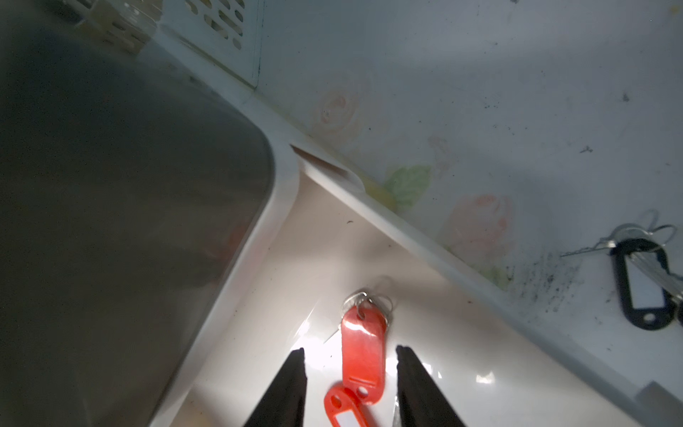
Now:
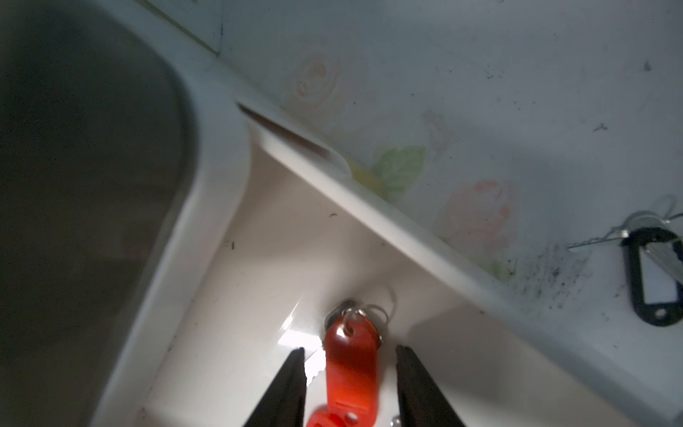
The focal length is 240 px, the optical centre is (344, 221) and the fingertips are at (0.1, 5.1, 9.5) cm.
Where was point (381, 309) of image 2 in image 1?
[388, 298]
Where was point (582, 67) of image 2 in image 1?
[567, 98]
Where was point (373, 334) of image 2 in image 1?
[381, 319]
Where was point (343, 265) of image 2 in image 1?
[356, 263]
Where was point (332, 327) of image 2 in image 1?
[347, 312]
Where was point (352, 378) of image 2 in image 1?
[363, 357]
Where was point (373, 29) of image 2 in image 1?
[386, 67]
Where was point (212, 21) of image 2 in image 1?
[252, 62]
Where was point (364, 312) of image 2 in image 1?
[373, 300]
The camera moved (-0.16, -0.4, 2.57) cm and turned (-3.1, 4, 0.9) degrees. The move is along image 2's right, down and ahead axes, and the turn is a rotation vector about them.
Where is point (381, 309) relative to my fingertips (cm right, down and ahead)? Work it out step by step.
In image 1: (388, 298)
Lens distortion: small
With the camera's turn undone = (388, 298) rotated by (3.1, -4, -0.9) degrees = (371, 283)
Disparity in y = 283 - 309 = -26 px
Pixels from centre = 283 - 221 = 62 px
Depth = (focal length * move down - pixels from centre * move ahead) / disparity = (240 * (-0.4) - 62 * 2.57) / (-26) = (-96 - 159.34) / (-26) = -255.34 / (-26) = 9.8 cm
Right of the camera: about 1.5 cm
Down from the camera: about 3.4 cm
Offset = (right, down, depth) - fingertips = (1.5, 3.4, 9.8) - (0.1, 5.1, 9.5) = (1.4, -1.7, 0.3) cm
If I closed now, would that point be between the fingertips? maybe
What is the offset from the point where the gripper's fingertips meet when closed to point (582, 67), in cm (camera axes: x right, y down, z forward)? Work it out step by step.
In image 1: (567, 98)
Lens distortion: small
With the camera's turn undone = (567, 98) rotated by (3.1, -4, -0.9) degrees = (541, 86)
Disparity in x = 541 - 582 = -41 px
Pixels from centre = 541 - 344 = 197 px
Depth = (focal length * move right - pixels from centre * move ahead) / disparity = (240 * (-0.16) - 197 * 2.57) / (-41) = (-38.4 - 506.29) / (-41) = -544.69 / (-41) = 13.3 cm
Right of the camera: about 13.1 cm
Down from the camera: about -8.0 cm
Offset = (right, down, depth) - fingertips = (13.1, -8.0, 13.3) - (0.1, 5.1, 9.5) = (13.0, -13.1, 3.8) cm
If I closed now, would that point be between the fingertips? no
